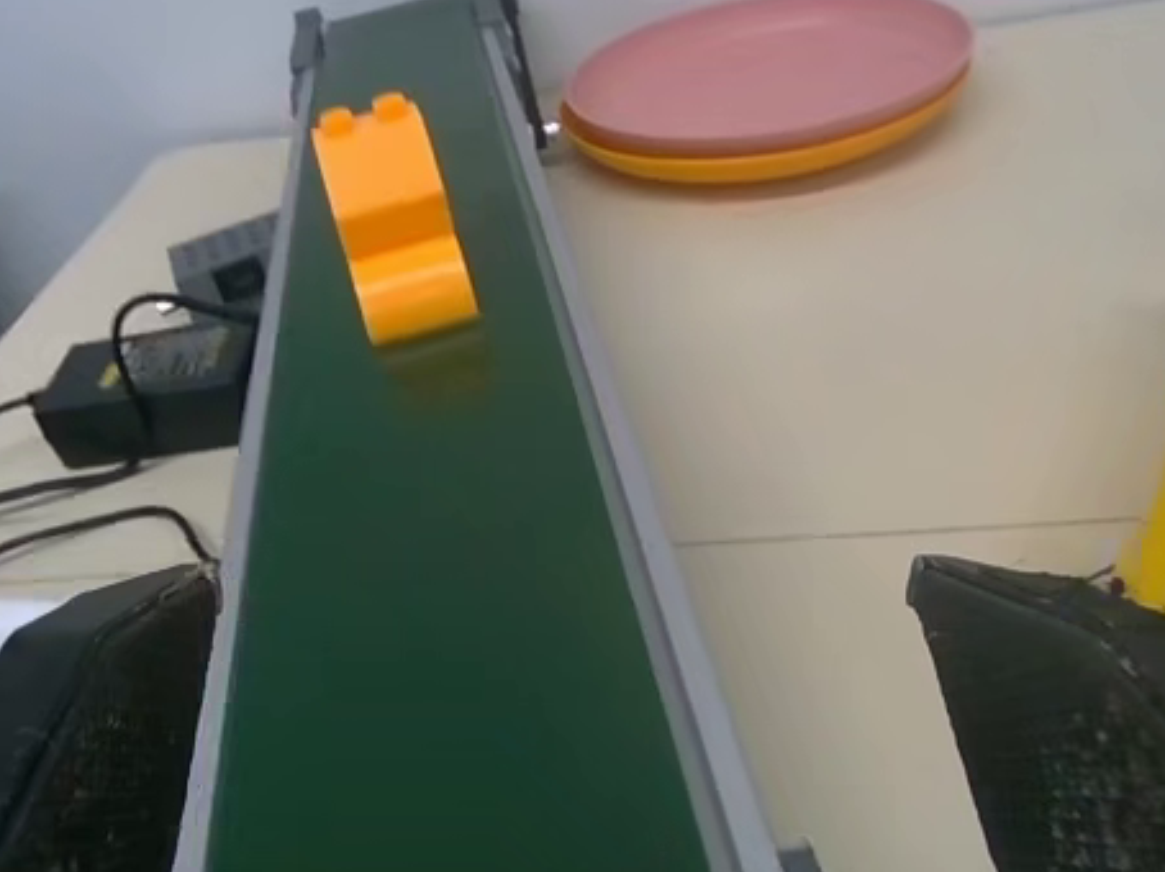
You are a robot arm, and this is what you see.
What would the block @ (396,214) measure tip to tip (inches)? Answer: 2.7 inches
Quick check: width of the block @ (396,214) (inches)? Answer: 1.3 inches
